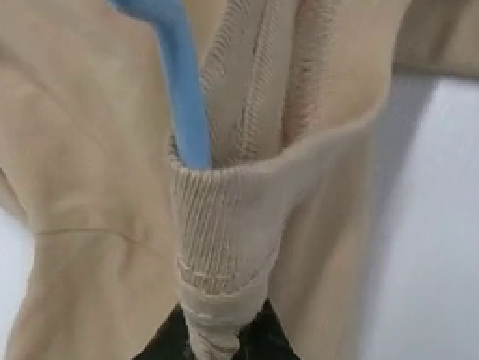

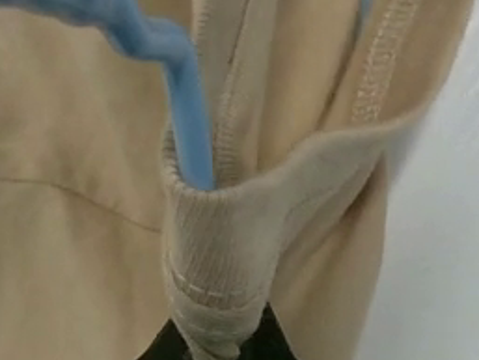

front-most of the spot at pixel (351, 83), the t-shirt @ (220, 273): The t-shirt @ (220, 273).
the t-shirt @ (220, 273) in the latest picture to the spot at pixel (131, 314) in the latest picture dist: 119 millimeters.
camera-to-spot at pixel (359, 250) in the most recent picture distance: 211 millimeters.
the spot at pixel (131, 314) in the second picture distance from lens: 217 millimeters.
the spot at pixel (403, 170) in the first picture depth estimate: 261 millimeters.
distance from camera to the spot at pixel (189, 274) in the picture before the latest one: 109 millimeters.
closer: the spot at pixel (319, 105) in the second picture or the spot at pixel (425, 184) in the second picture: The spot at pixel (319, 105) in the second picture.
